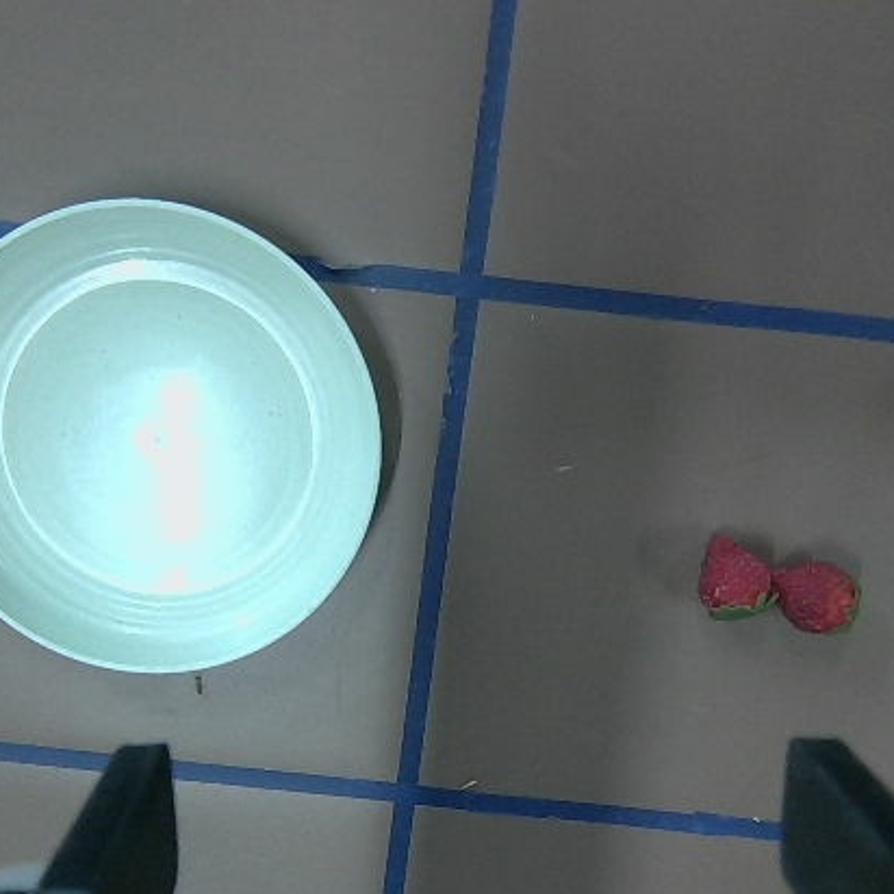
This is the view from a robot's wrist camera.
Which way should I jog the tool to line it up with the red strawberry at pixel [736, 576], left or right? Right.
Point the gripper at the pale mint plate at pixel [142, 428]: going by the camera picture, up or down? Up.
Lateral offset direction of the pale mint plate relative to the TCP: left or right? Left.
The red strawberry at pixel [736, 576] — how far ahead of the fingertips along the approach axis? 27.1 cm.
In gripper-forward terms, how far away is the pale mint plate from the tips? 28.7 cm.
